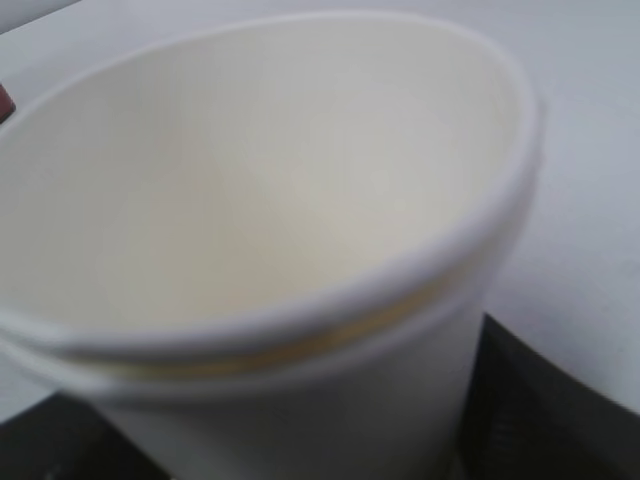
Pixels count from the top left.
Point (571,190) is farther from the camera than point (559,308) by 1.4 inches.
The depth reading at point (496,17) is 12.3 inches.
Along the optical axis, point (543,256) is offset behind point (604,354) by 1.1 inches.
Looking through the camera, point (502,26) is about 11.8 inches away.
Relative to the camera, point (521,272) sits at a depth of 5.8 inches.
